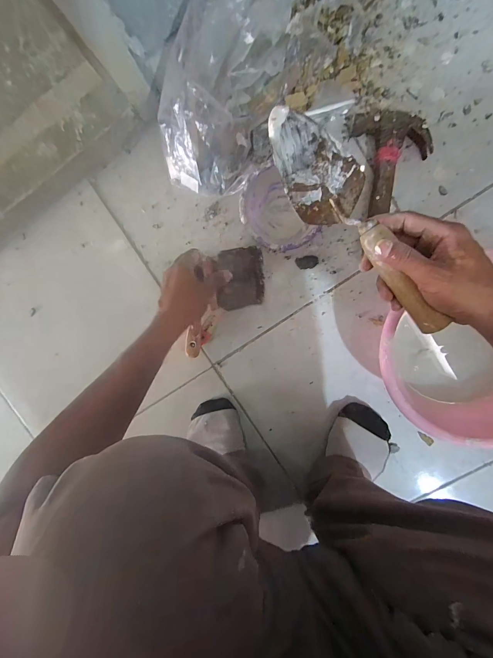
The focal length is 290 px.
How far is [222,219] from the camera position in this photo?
1.627 ft

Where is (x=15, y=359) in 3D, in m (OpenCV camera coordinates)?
(-0.460, 0.060, 0.573)

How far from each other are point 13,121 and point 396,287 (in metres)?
0.710

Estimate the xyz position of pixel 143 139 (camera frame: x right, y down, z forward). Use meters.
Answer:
(-0.173, -0.318, 0.485)

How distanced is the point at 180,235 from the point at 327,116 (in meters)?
0.300

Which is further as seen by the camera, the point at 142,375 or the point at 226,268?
the point at 226,268

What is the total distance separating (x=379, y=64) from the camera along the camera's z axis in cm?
44.0

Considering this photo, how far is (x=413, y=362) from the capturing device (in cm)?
50.2

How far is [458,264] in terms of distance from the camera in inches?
9.98

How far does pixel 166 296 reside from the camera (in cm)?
38.7

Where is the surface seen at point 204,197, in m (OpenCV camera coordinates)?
(-0.071, -0.222, 0.486)

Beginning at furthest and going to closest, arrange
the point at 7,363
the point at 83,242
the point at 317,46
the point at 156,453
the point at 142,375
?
the point at 7,363 → the point at 83,242 → the point at 317,46 → the point at 142,375 → the point at 156,453

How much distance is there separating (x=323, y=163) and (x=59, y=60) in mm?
527

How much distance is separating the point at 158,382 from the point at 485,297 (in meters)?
0.576

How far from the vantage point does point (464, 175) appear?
448mm

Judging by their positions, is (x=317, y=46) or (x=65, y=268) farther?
(x=65, y=268)

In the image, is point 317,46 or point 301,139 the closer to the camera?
point 301,139

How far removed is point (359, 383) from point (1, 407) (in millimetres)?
716

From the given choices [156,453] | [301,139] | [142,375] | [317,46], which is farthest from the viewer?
[317,46]

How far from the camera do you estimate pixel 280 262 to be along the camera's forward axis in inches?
19.37

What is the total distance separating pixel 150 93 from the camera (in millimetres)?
439

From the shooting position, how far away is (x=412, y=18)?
42.8 cm

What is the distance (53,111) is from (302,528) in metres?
0.867
